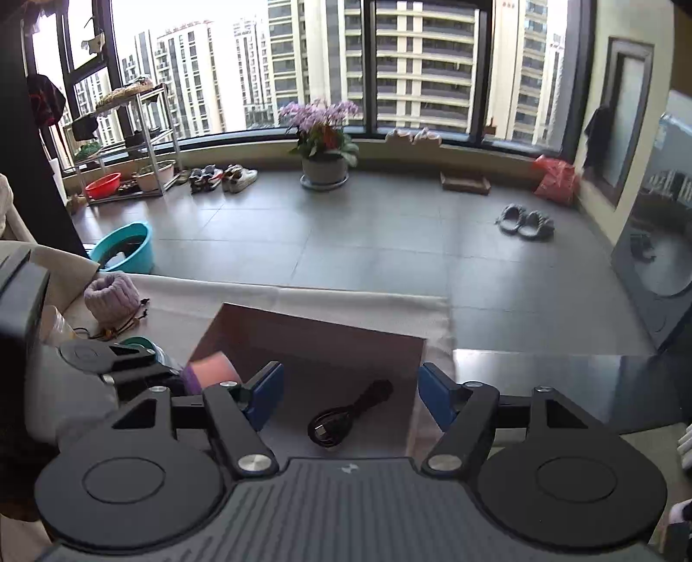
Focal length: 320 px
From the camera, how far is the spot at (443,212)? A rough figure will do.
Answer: 1.70 m.
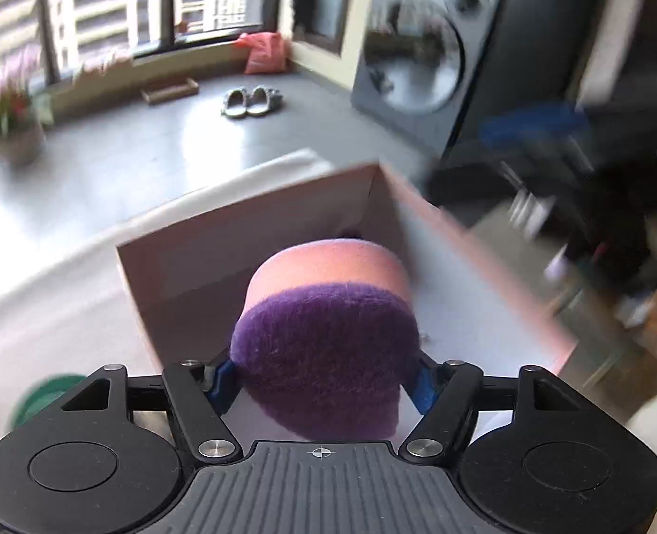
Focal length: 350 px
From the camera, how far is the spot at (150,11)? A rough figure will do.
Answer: 1.29 m.
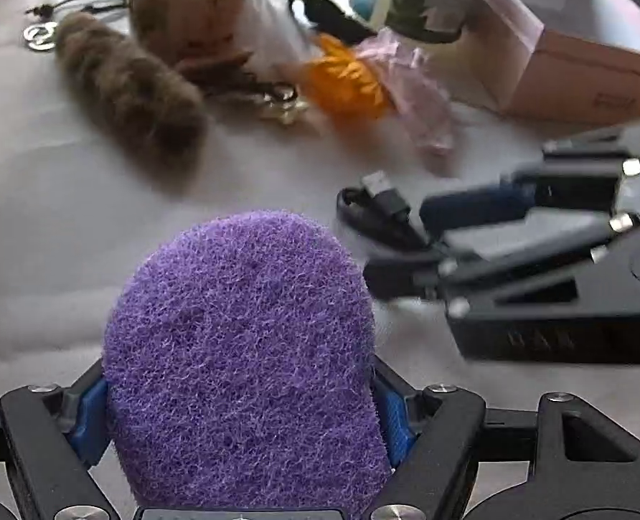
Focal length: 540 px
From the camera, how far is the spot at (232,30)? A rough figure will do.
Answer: 0.28 m.
